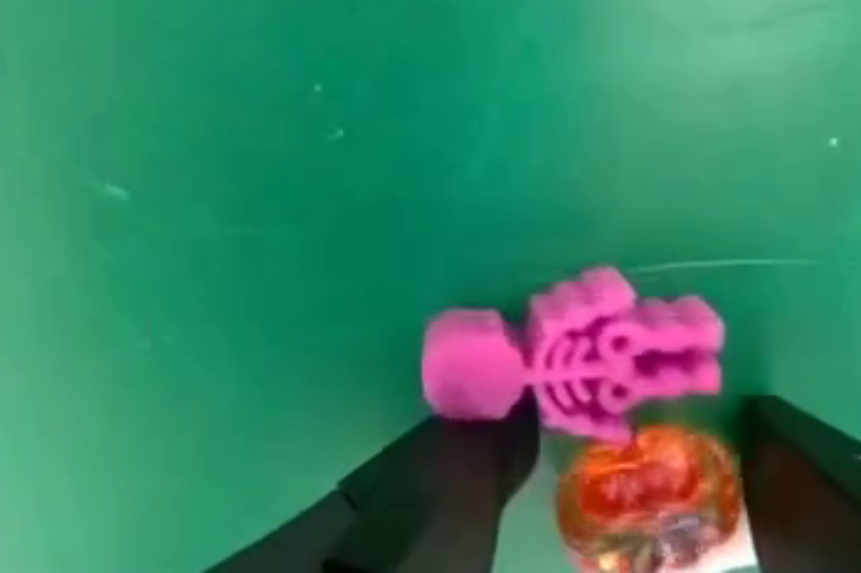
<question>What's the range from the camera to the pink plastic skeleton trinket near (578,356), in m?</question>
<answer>about 0.083m</answer>
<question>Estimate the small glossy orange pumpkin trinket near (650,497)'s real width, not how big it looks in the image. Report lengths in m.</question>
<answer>about 0.022m</answer>
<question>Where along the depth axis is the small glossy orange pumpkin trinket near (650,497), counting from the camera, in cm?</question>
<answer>about 9.3cm</answer>
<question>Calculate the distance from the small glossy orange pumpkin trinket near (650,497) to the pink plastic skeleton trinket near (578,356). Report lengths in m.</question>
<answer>about 0.022m</answer>
